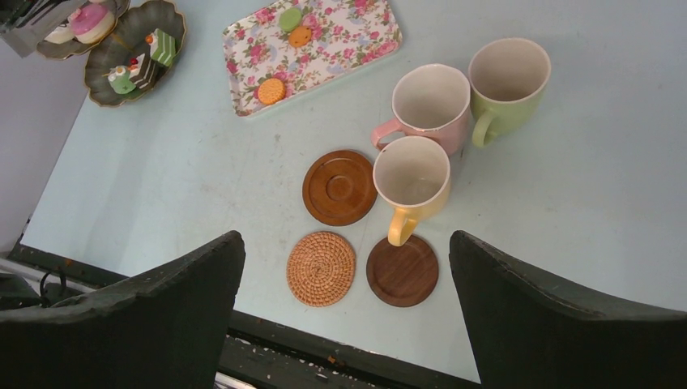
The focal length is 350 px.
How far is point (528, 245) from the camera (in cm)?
40.3
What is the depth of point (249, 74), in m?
0.611
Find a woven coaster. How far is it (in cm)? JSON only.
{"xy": [321, 267], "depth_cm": 46.7}
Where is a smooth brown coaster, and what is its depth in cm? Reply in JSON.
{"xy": [402, 267], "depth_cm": 43.4}
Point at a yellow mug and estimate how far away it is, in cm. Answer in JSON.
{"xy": [411, 170], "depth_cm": 42.6}
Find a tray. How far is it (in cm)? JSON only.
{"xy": [354, 26], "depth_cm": 57.2}
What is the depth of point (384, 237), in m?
0.452
